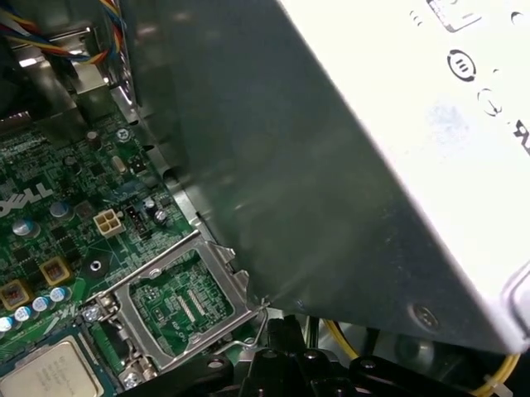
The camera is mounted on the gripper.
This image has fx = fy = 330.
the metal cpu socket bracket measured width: 6 cm
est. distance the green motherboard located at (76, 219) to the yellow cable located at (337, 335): 14 cm
